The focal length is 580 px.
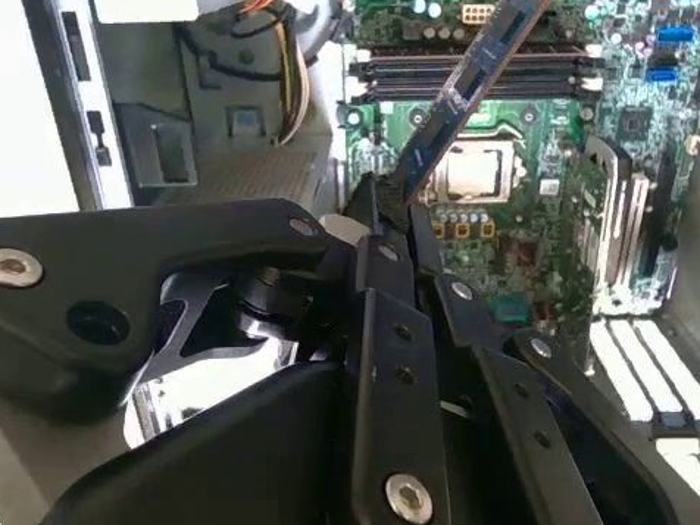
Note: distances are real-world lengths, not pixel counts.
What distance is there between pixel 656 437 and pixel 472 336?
29.1 centimetres

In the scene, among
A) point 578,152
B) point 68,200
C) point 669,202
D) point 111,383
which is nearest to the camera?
point 111,383

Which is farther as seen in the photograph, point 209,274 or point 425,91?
point 425,91

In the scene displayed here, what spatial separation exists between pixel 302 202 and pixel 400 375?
21.9 centimetres

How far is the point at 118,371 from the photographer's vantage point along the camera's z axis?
6.7 centimetres

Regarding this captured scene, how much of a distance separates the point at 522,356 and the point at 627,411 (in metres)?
0.305

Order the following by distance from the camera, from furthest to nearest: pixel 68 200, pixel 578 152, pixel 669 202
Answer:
pixel 669 202 > pixel 578 152 > pixel 68 200

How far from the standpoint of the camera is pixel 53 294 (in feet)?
0.231

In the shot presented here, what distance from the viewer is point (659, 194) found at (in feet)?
1.322

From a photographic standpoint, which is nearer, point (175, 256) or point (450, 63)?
point (175, 256)

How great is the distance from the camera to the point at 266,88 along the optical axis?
1.291ft

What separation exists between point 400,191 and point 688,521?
101mm

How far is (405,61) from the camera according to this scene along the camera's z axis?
1.173 feet

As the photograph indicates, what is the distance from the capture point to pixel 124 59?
0.269 meters

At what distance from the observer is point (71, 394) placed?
66mm

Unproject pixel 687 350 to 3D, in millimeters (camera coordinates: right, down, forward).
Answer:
(247, 65, 417)

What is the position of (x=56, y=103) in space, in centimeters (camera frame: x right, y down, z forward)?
(-12.1, -6.6, 24.1)

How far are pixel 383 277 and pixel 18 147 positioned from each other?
0.413m

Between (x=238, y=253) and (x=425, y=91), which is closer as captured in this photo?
(x=238, y=253)

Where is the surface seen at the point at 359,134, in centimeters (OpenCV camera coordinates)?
(0.7, -8.8, 39.8)

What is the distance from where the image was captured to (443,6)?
0.354m

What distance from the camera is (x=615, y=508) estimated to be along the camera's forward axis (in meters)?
0.090

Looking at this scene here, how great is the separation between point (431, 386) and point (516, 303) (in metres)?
0.388
